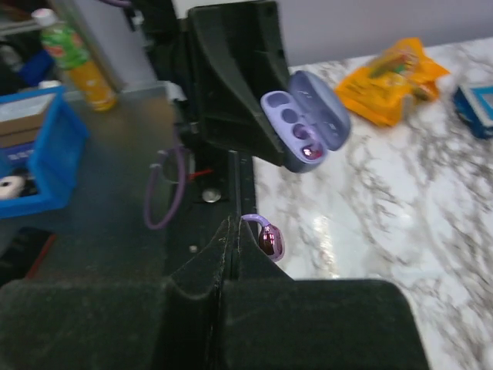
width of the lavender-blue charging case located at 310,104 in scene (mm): 45
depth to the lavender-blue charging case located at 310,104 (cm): 21.3
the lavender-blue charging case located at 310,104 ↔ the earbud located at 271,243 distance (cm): 11.4
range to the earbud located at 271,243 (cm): 14.3
